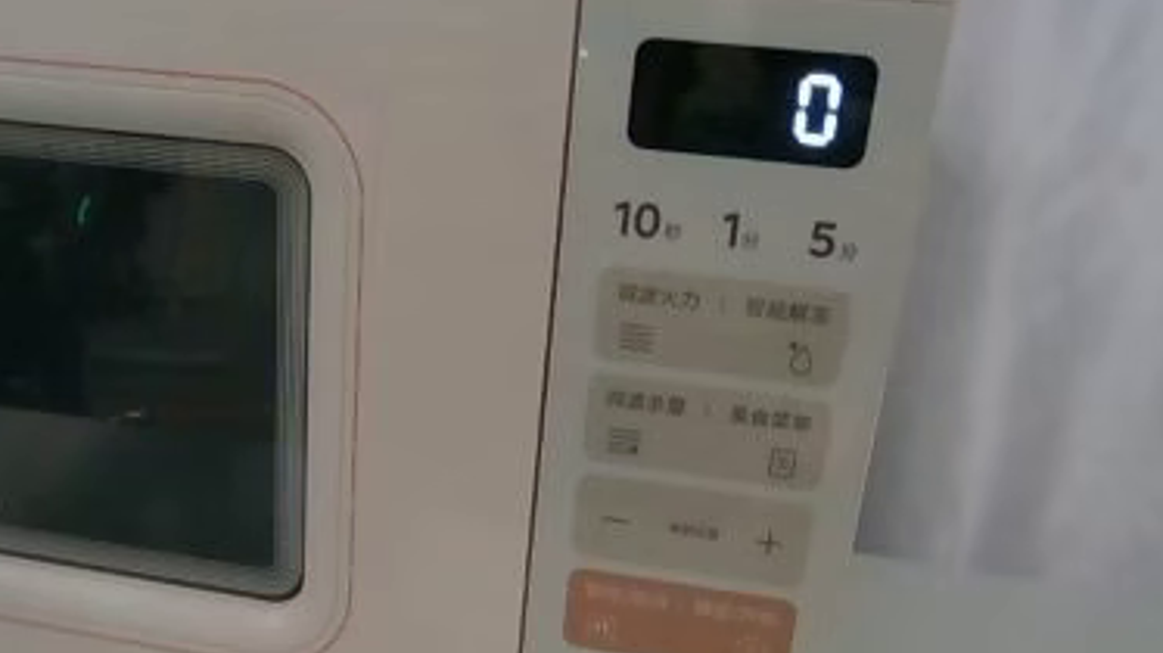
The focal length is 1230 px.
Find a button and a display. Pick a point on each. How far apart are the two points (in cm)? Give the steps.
Button: at (698, 530), depth: about 30.8 cm
Display: at (707, 101), depth: about 27.2 cm
Difference across the image: about 9.6 cm
Depth difference = 30.8 - 27.2 = 3.6 cm
Total distance = sqrt(difference across the image^2 + depth difference^2) = sqrt(9.6^2 + 3.6^2) = 10.3 cm
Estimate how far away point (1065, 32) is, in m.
0.567
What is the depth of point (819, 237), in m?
0.277
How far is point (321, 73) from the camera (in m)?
0.288
